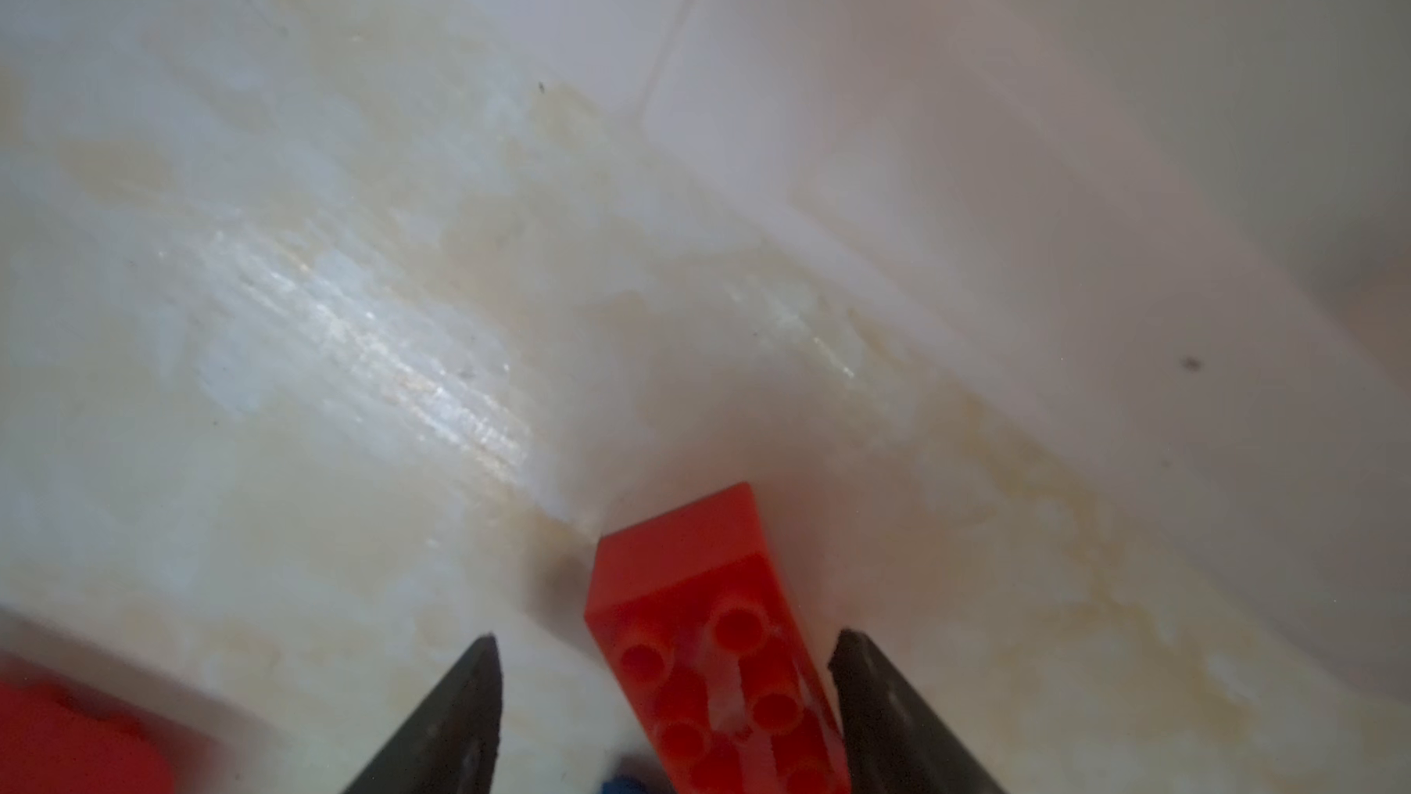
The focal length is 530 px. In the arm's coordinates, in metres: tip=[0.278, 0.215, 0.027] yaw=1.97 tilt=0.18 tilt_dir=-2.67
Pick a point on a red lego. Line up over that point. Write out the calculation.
Red lego: pixel (689, 612)
Spot straight below the gripper: (660, 668)
Offset right in the picture ≈ 0.005 m
Offset up in the picture ≈ 0.016 m
Picture right, in the arm's axes = (cos(yaw), sin(yaw)) = (cos(1.97), sin(1.97)) = (-0.389, 0.921)
Picture up, in the arm's axes = (-sin(yaw), cos(yaw)) = (-0.921, -0.389)
Move = offset right * picture right + offset up * picture up = 0.005 * (-0.389, 0.921) + 0.016 * (-0.921, -0.389) = (-0.017, -0.002) m
Goal = tip + move = (0.278, 0.215) + (-0.017, -0.002) = (0.261, 0.213) m
Length of the move = sqrt((-0.017)^2 + (-0.002)^2) = 0.017 m
Lined up to begin with (within 0.02 m)? 0.017 < 0.02, so yes
